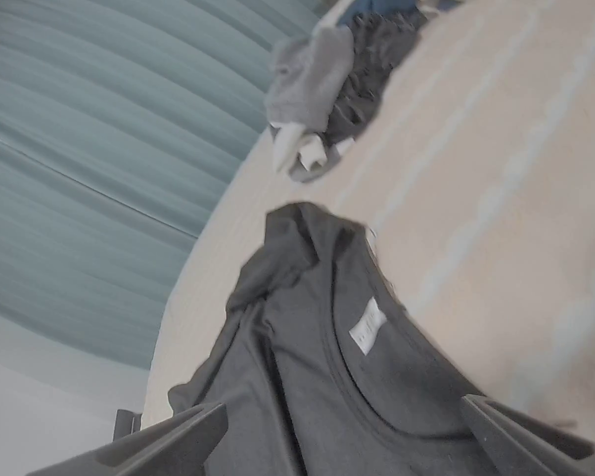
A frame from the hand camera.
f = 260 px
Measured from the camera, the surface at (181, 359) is 0.580 m away.
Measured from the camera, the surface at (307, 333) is 0.202 m away.
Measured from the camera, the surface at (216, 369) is 0.336 m away.
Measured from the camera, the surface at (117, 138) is 1.335 m away.
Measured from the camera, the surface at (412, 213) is 0.173 m away.
